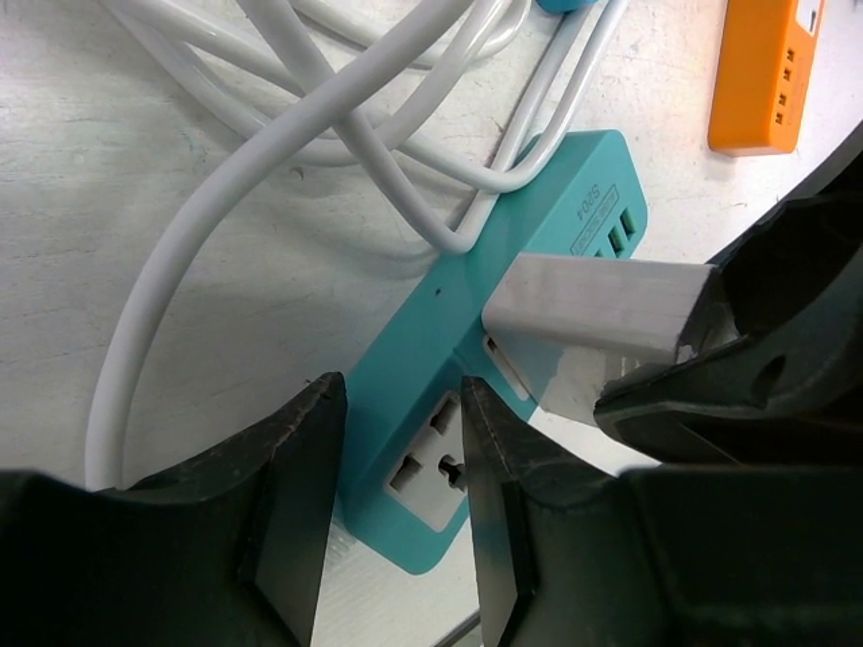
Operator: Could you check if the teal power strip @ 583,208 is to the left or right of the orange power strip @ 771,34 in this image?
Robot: left
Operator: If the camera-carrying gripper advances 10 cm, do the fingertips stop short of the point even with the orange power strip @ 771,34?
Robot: yes
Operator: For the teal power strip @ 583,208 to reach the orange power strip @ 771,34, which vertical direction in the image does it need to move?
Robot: up
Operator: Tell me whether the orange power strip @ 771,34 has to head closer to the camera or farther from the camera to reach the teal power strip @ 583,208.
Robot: closer
